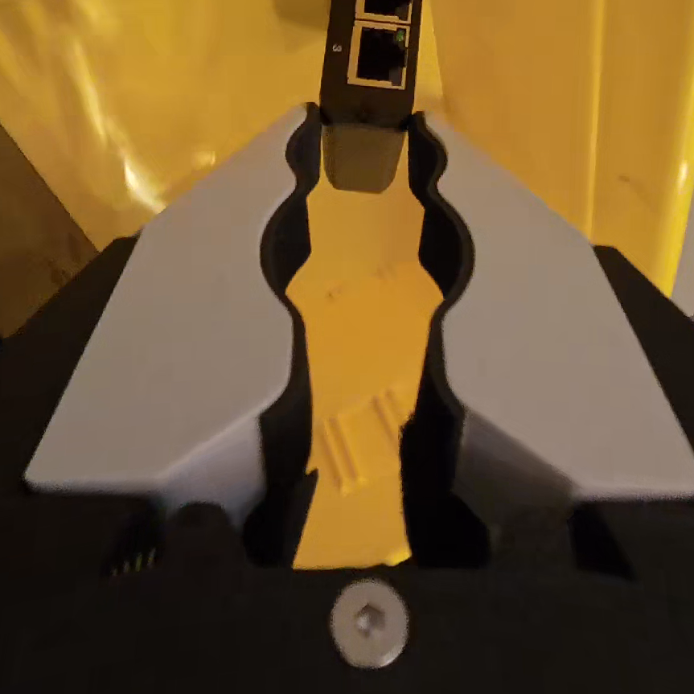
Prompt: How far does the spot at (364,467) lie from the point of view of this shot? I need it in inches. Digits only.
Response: 9.6

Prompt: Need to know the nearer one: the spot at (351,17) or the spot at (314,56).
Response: spot at (351,17)

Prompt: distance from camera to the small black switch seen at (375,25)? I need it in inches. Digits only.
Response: 4.5

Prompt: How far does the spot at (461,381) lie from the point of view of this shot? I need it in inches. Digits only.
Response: 3.0

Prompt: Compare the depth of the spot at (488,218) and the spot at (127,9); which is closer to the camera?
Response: spot at (488,218)

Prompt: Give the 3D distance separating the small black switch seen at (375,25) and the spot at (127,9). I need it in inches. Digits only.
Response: 3.2

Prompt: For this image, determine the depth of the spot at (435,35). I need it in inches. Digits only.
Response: 7.4

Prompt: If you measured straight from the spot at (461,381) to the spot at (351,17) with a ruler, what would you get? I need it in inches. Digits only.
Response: 3.1

